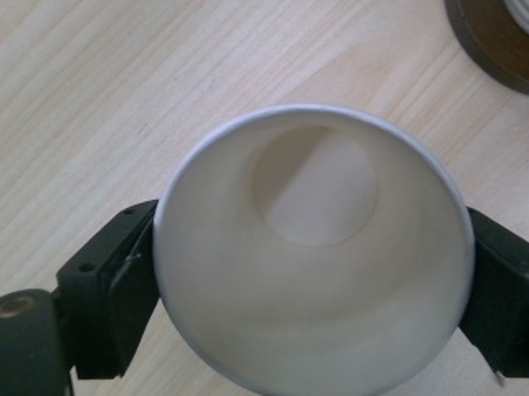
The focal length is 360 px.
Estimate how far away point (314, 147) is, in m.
0.130
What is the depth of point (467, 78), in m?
0.160
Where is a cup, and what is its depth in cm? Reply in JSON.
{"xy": [314, 245], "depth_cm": 13.3}
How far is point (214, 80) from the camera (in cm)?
16.5
